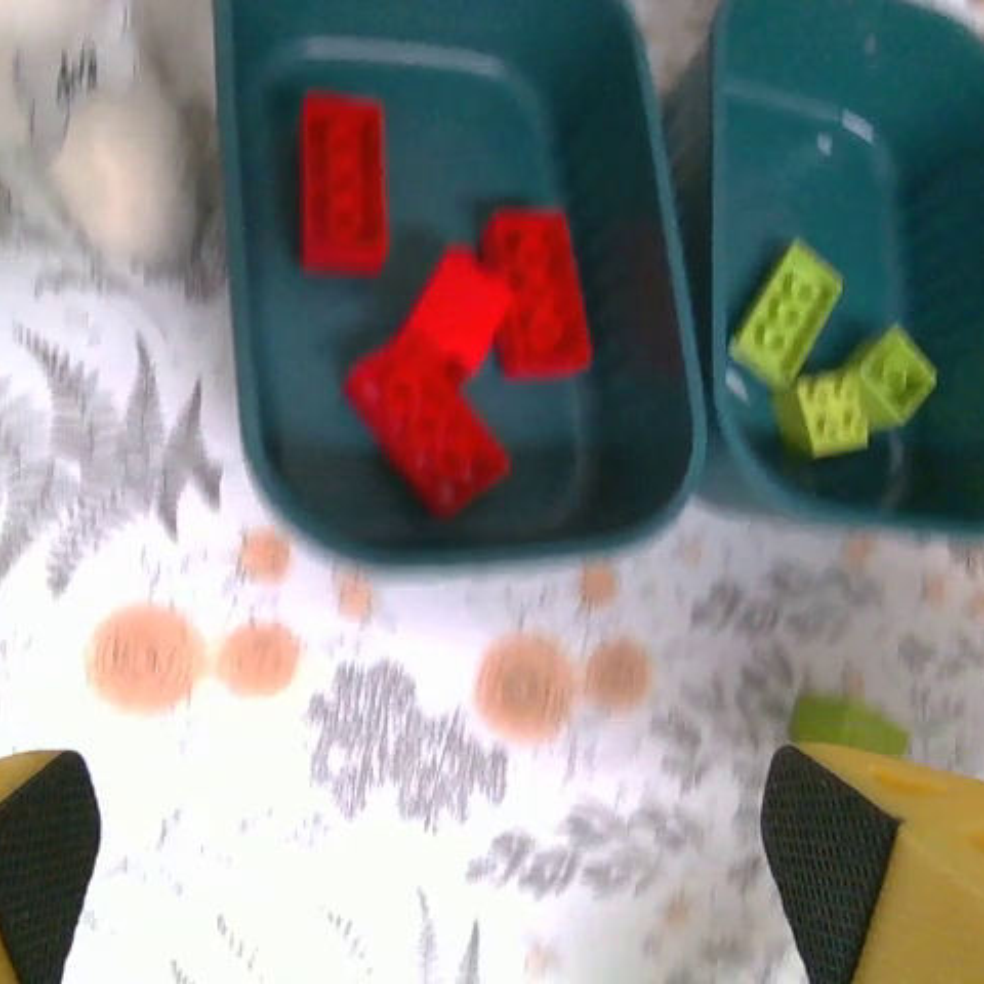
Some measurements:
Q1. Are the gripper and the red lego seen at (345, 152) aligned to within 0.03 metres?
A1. no

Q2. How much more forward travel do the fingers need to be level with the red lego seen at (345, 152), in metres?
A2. I'd say 0.272 metres.

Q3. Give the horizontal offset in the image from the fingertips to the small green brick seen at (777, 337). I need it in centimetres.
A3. Just about 16.6 centimetres to the right.

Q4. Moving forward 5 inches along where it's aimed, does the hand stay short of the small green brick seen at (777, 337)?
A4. yes

